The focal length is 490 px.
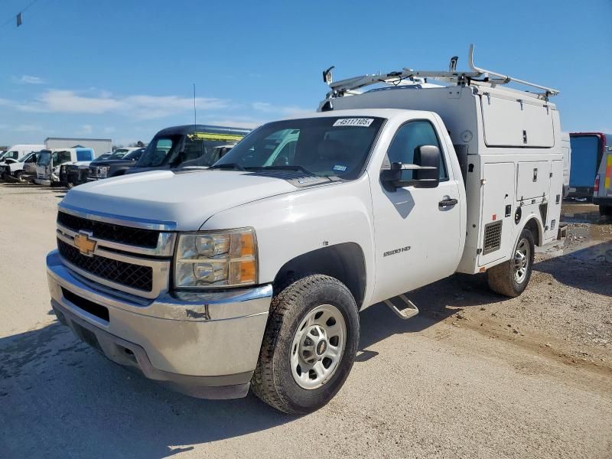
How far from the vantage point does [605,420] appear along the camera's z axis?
10.7ft

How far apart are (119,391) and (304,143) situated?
249 centimetres

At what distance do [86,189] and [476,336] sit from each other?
146 inches

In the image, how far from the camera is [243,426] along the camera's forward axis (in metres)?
3.14

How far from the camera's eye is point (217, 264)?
2715 millimetres

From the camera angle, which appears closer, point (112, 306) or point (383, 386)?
point (112, 306)

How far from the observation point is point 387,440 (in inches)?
118

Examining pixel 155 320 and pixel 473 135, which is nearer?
pixel 155 320

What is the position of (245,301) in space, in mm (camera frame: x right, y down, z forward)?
(-340, 404, 2727)

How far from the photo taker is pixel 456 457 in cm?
283

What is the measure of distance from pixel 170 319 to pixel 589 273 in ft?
22.2

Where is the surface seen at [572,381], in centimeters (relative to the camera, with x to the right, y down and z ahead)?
(210, 120, 384)

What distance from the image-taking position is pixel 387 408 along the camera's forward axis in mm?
3346

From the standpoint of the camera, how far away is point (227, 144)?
1242 cm

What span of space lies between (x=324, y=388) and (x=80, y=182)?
19.4 m

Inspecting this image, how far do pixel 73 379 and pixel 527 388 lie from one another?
3.44 m

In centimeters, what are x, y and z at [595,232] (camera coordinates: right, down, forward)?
(685, 8, 1152)

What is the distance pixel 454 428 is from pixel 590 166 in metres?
18.5

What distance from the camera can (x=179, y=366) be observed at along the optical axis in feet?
8.91

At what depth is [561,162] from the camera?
6.63 metres

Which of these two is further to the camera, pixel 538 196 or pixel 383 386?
pixel 538 196

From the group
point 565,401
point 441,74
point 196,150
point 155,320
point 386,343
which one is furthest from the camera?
point 196,150

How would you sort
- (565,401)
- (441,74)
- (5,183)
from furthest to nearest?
(5,183) → (441,74) → (565,401)
